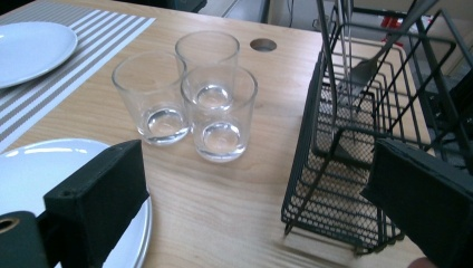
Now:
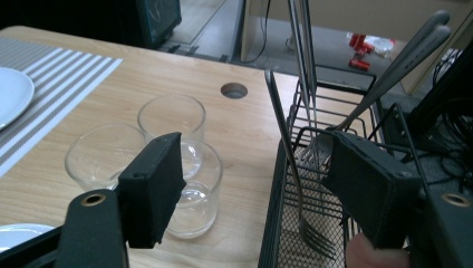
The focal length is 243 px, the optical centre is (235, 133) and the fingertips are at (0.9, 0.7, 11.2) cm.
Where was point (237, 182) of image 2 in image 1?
[266, 120]
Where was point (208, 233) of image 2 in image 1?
[239, 160]
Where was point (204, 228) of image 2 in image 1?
[235, 154]
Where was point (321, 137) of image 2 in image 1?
[356, 71]
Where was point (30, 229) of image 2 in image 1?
[72, 148]
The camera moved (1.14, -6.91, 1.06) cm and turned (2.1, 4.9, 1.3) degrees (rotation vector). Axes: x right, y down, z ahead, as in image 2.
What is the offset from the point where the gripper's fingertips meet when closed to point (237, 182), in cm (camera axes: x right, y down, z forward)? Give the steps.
In image 1: (266, 120)
Lens distortion: small
Corrected for the turn = (266, 120) rotated by (-2.1, -4.9, -1.3) degrees = (245, 129)
Disparity in y = 129 - 182 = -53 px
Pixels from centre = 129 - 133 = -4 px
Depth = (focal length · move down - pixels from centre · move ahead) / disparity = (243 · (-6.91) - (-4) · 1.06) / (-53) = (-1679.13 - (-4.24)) / (-53) = -1674.89 / (-53) = 31.6 cm
Right of the camera = (x - centre x) · depth / focal length = (237 - 235) · 31.6 / 243 = 0.3 cm
Down from the camera = (y - centre y) · depth / focal length = (182 - 133) · 31.6 / 243 = 6.4 cm
From the fingertips = (right, down, depth) - fingertips = (0.3, 6.4, 31.6) - (0.9, 0.7, 11.2) = (-0.6, 5.7, 20.4) cm
Would closing now pinch that exact spot? no
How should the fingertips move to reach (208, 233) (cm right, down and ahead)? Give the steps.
In image 1: (239, 160)
Lens distortion: small
Corrected for the turn = (239, 160) rotated by (-2.1, -4.9, -1.3) degrees = (219, 169)
Disparity in y = 169 - 233 = -64 px
Pixels from centre = 169 - 133 = 36 px
Depth = (focal length · move down - pixels from centre · move ahead) / disparity = (243 · (-6.91) - 36 · 1.06) / (-64) = (-1679.13 - 38.16) / (-64) = -1717.29 / (-64) = 26.8 cm
Right of the camera = (x - centre x) · depth / focal length = (208 - 235) · 26.8 / 243 = -3.0 cm
Down from the camera = (y - centre y) · depth / focal length = (233 - 133) · 26.8 / 243 = 11.0 cm
From the fingertips = (right, down, depth) - fingertips = (-3.0, 11.0, 26.8) - (0.9, 0.7, 11.2) = (-3.9, 10.3, 15.6) cm
Would closing now pinch that exact spot? no
